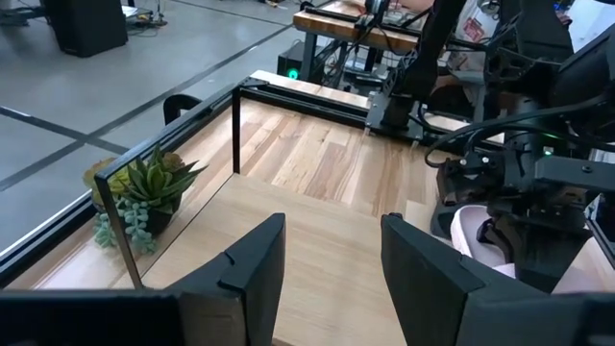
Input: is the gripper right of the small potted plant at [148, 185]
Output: Yep
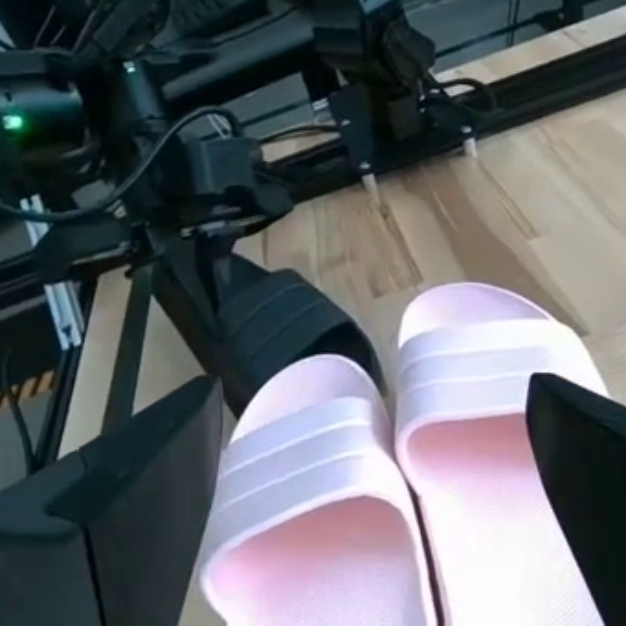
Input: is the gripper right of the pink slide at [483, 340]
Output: Nope
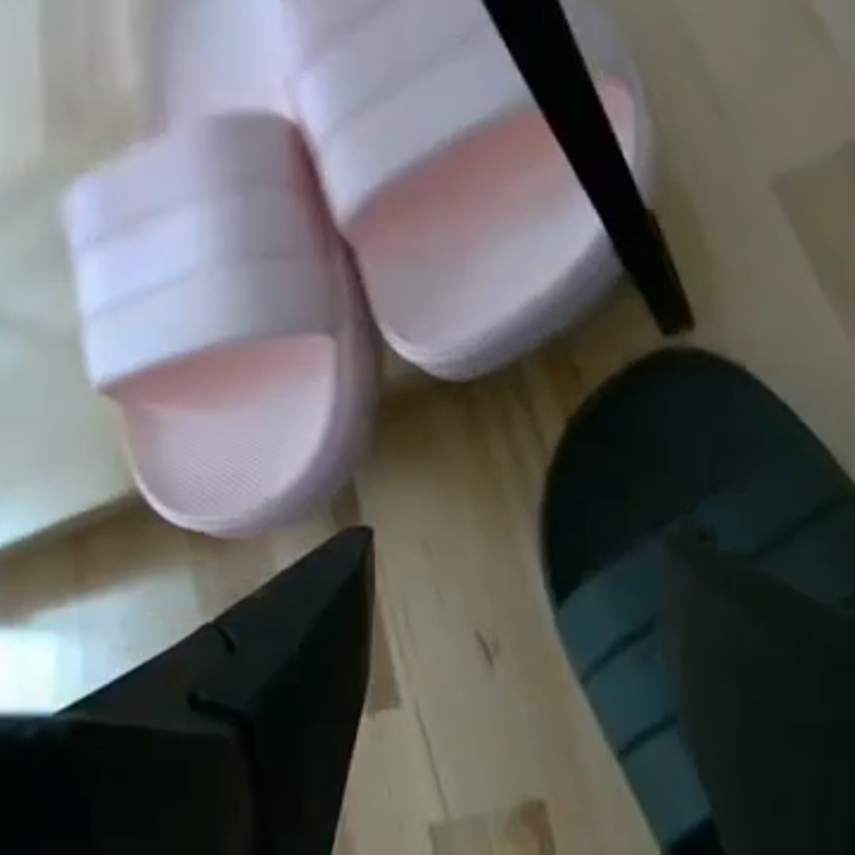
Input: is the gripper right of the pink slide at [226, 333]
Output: Yep
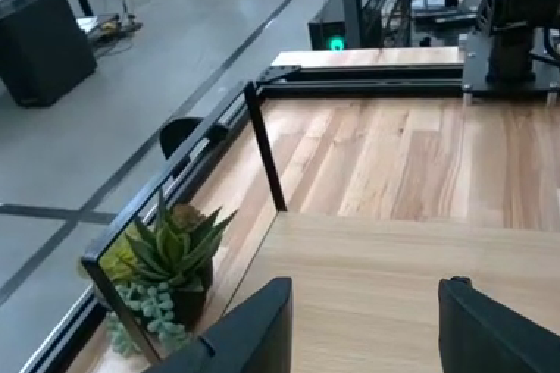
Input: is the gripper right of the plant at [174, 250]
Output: Yep
